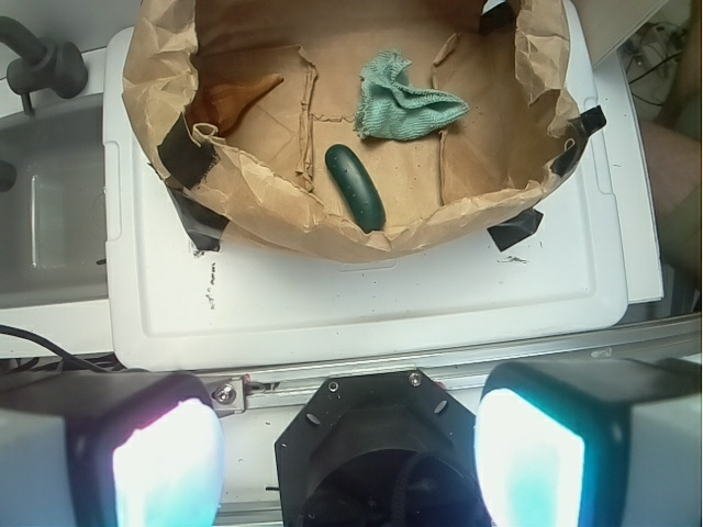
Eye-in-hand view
distance camera to the grey sink at pixel 44,210	34.6 cm
the surface at 380,195 camera distance	28.7 cm
the surface at 232,129 distance from lens	29.0 cm
the white tray at pixel 363,298 depth value	28.1 cm
